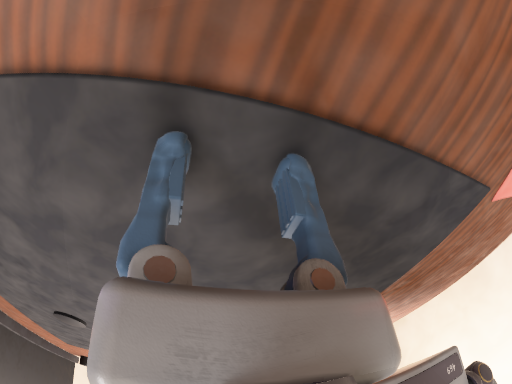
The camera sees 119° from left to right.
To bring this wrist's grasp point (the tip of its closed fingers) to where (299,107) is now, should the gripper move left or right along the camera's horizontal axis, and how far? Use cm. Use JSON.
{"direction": "right", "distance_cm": 3.2}

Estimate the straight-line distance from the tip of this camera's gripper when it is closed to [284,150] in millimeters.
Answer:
26

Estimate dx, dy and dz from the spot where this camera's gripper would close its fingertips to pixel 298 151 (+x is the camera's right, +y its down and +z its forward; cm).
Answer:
(3.3, -0.6, 0.2)

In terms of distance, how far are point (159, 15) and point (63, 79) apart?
54 mm

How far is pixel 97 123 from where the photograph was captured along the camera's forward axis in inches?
3.92

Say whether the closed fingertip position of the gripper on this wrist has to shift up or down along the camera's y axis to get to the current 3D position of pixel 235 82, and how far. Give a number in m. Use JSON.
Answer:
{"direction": "up", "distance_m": 0.033}

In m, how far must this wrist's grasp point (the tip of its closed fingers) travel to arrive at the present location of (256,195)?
0.030

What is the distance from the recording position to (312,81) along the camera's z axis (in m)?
0.103

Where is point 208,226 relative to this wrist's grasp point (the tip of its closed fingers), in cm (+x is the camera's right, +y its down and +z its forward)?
(-2.0, 3.8, 3.7)

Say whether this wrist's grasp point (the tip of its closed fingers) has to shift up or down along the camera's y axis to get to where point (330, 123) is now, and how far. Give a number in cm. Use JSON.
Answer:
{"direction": "up", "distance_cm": 1.9}

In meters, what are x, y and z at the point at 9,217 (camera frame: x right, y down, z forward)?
(-0.212, 0.022, 0.135)

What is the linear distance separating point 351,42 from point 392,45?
0.022 m

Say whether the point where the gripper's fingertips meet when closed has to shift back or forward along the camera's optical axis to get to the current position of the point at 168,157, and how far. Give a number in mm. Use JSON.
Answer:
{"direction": "back", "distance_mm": 25}

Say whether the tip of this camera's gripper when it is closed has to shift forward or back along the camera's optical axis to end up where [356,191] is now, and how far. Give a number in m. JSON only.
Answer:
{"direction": "forward", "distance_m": 0.027}

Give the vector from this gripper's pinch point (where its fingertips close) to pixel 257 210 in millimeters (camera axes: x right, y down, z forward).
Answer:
(12, 26, 31)

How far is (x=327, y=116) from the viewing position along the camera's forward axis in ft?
0.382

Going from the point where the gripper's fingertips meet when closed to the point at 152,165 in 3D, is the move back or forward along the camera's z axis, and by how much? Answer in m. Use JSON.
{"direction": "back", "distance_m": 0.029}

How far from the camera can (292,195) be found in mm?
103

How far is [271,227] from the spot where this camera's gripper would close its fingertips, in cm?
6.2

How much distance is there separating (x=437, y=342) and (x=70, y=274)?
2352 mm
